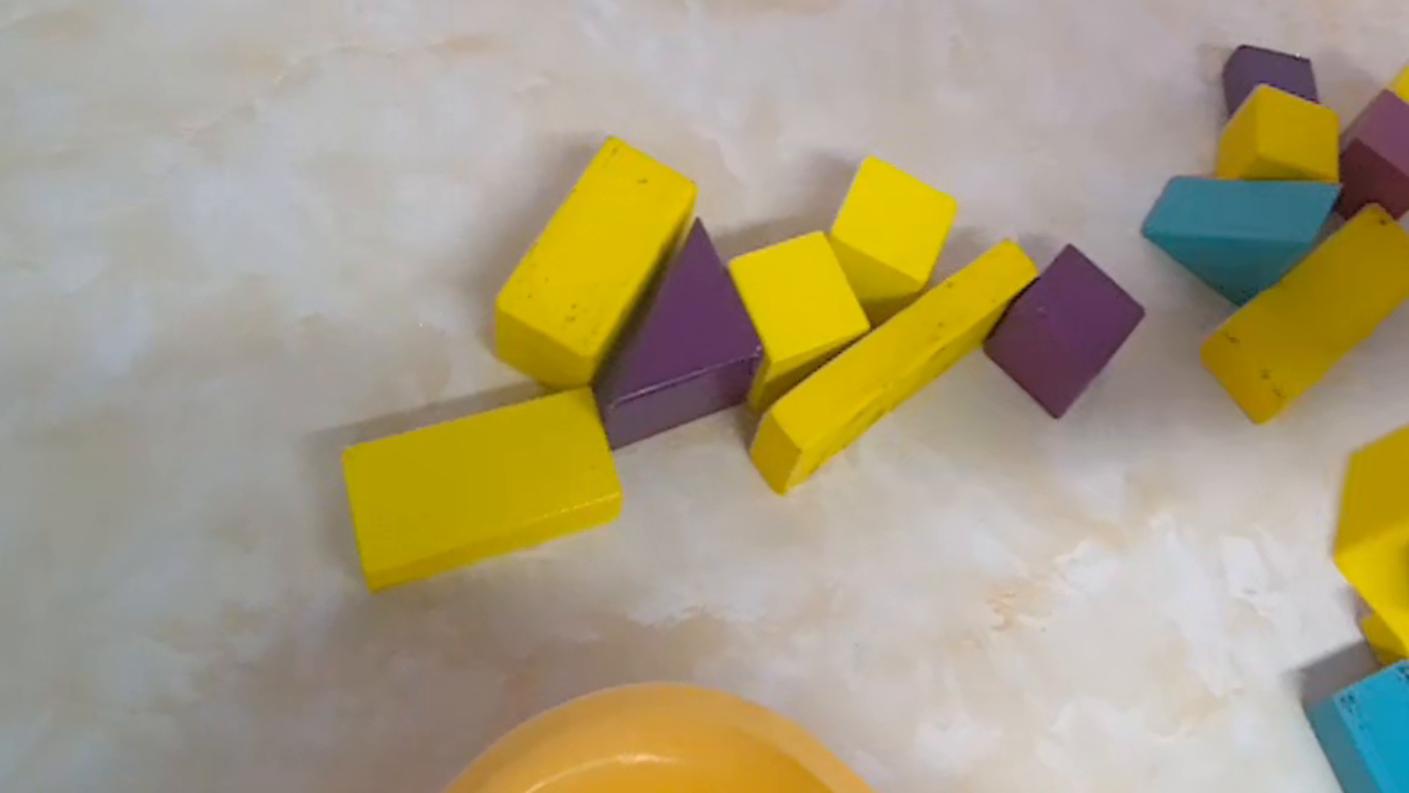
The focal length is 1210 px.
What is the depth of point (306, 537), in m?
0.284
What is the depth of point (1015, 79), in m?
0.416
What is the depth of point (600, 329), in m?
0.299
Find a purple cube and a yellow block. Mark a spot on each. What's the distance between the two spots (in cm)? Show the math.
Purple cube: at (1077, 313), depth ≈ 34.0 cm
Yellow block: at (945, 320), depth ≈ 32.6 cm
Difference across the image ≈ 3.8 cm
Depth difference = 34.0 − 32.6 = 1.4 cm
Distance = √(difference across the image² + depth difference²) = √(3.8² + 1.4²) = 4.0 cm
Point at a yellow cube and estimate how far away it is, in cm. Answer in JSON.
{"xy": [1365, 268], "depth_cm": 39.7}
